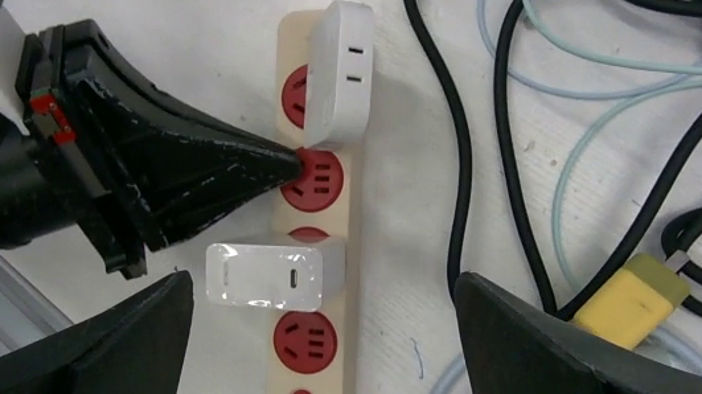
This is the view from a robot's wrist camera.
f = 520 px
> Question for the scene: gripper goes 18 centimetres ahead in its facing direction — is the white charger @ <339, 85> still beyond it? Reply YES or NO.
NO
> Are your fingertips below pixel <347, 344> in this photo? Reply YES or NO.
NO
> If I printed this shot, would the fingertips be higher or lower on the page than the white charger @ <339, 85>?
lower
